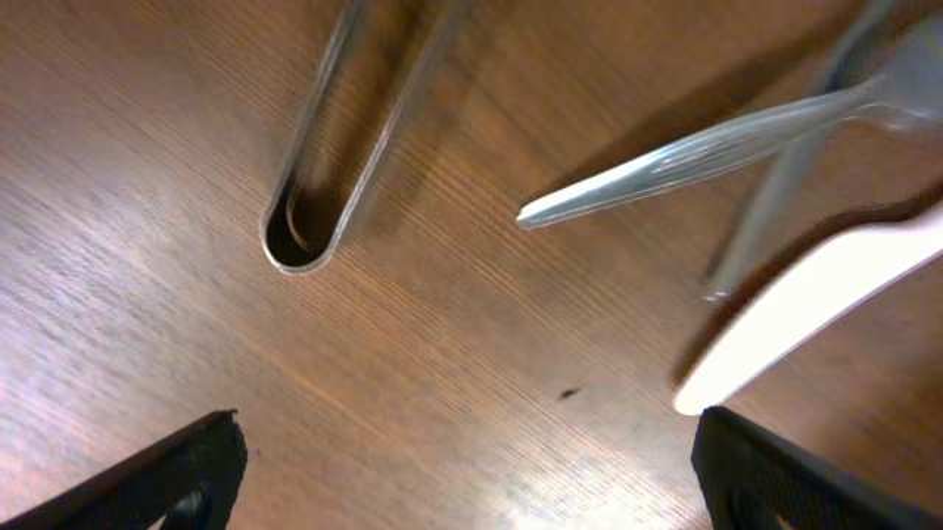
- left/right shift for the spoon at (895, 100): 0.114 meters to the right
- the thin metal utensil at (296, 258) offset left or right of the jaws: 0.057 meters to the left
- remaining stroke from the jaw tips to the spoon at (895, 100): 0.063 meters
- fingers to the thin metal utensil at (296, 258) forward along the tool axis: 0.070 meters
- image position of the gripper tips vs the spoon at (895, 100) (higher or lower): Lower
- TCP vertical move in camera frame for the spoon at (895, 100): Up
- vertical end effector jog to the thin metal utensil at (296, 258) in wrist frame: 0.006 meters up
